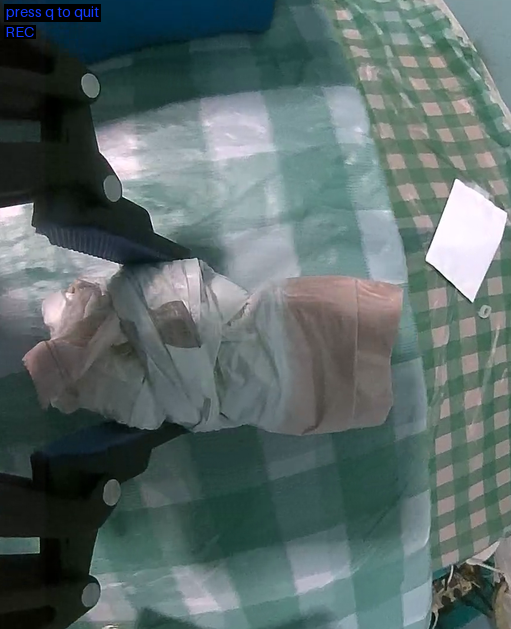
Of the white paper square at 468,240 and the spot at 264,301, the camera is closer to the spot at 264,301.
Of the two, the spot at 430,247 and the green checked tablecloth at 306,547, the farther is the spot at 430,247.
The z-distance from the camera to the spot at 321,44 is 15 cm.
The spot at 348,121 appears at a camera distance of 15 cm.
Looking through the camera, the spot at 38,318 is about 14 cm away.
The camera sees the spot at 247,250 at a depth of 15 cm.
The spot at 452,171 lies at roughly 53 cm from the camera.
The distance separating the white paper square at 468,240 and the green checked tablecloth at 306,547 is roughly 54 cm.
